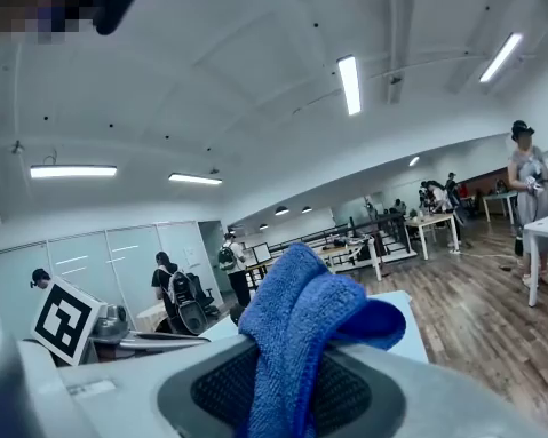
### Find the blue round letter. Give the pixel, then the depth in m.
Not in the image

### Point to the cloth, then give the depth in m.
[304, 327], 0.08m

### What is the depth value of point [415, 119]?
2.87m

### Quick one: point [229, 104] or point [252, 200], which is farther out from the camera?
Point [252, 200]

